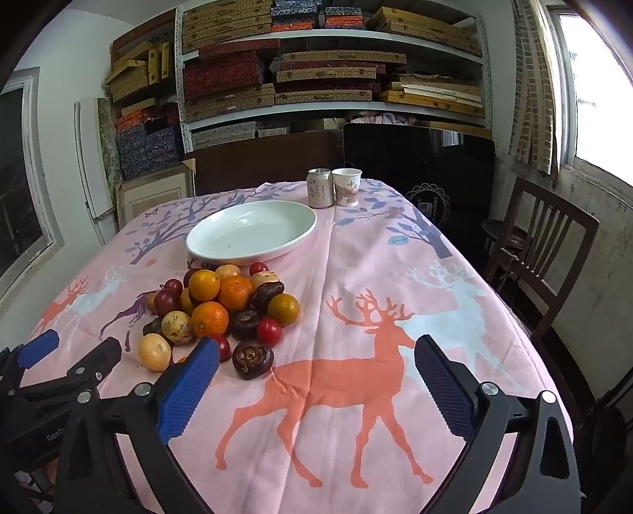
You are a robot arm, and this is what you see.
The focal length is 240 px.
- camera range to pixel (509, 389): 16.5 cm
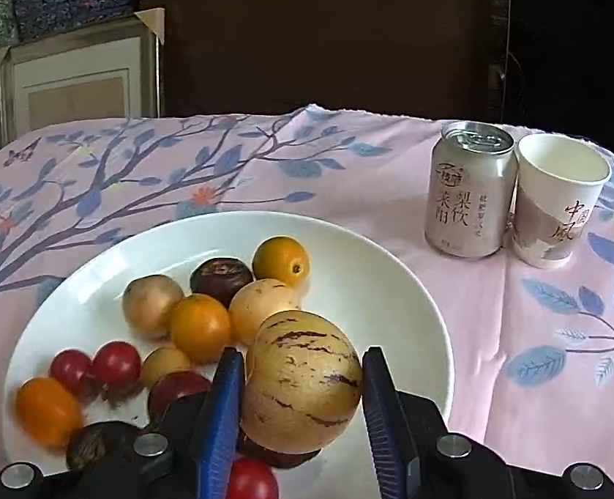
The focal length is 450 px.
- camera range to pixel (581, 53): 77.8 cm
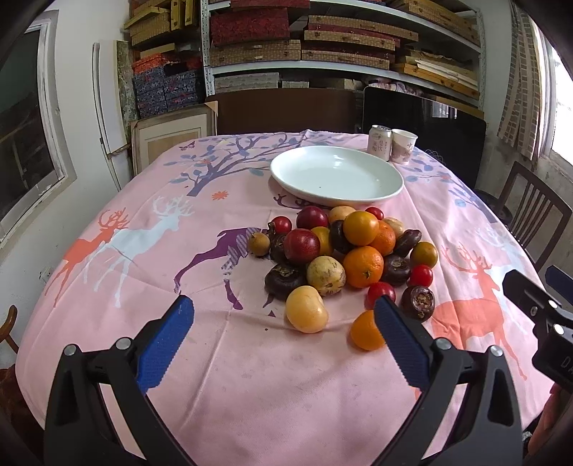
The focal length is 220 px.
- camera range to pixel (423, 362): 5.9 cm
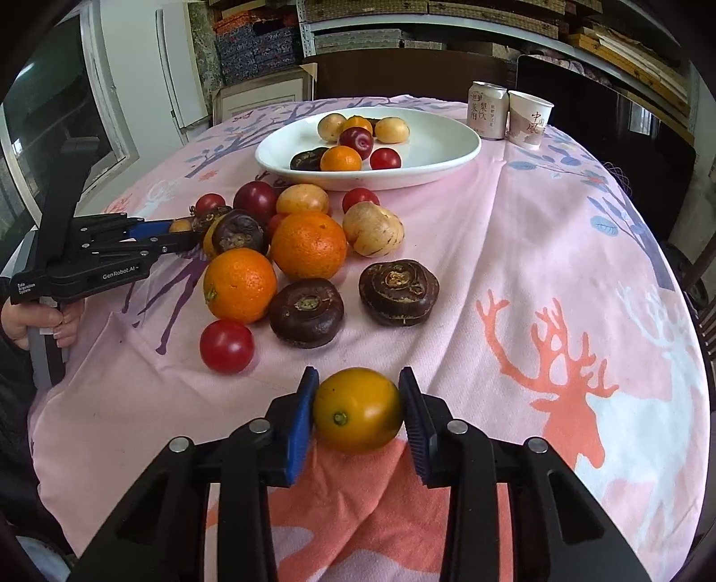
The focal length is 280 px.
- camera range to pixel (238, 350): 13.0 cm
